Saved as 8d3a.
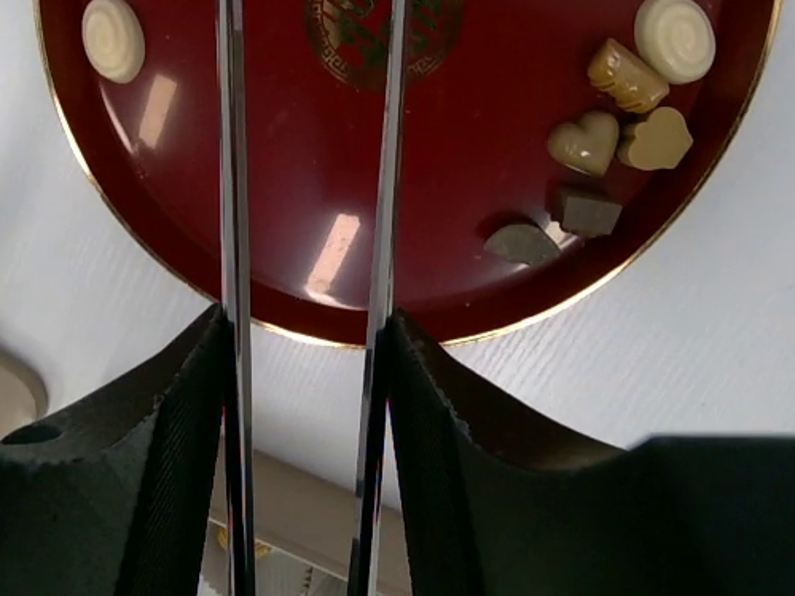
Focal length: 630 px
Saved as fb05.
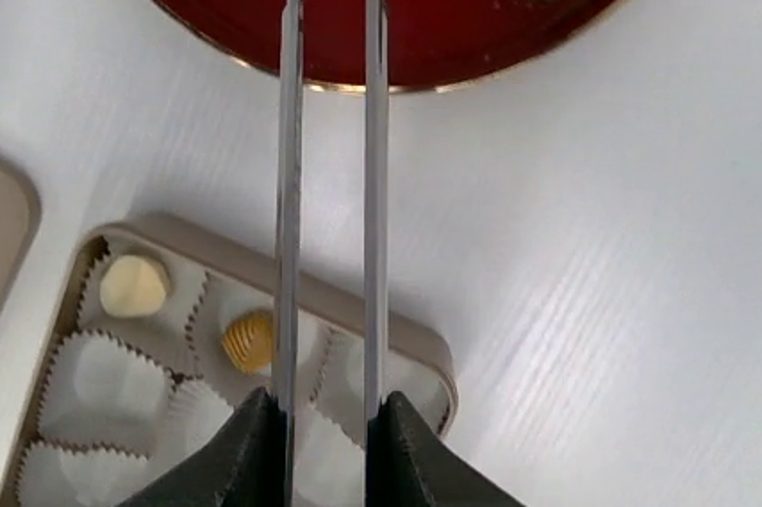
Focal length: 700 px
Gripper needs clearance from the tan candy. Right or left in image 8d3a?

left

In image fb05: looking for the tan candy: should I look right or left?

left

